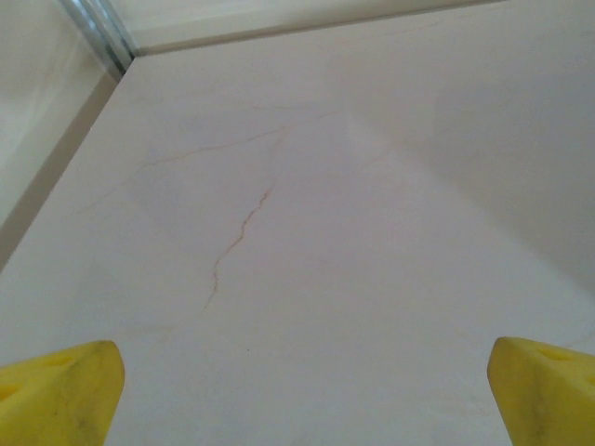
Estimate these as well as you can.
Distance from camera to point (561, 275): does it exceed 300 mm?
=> no
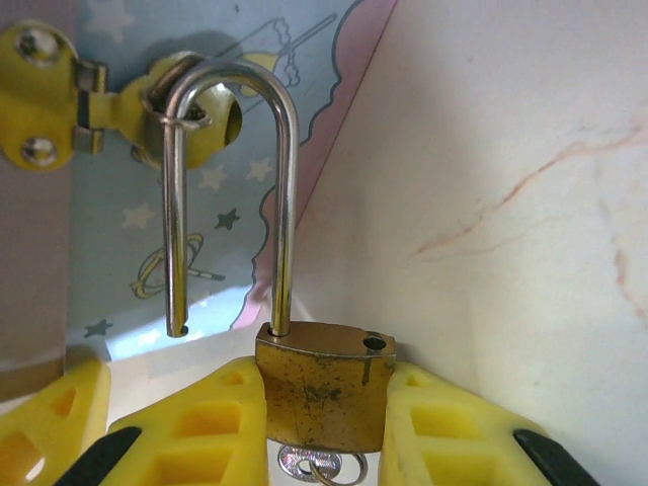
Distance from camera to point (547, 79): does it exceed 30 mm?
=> yes
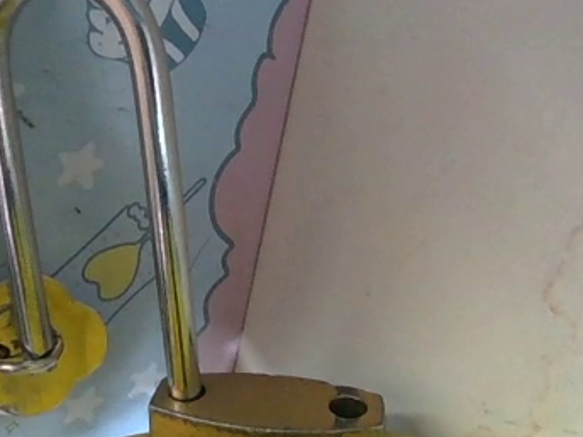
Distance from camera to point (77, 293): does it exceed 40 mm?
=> yes
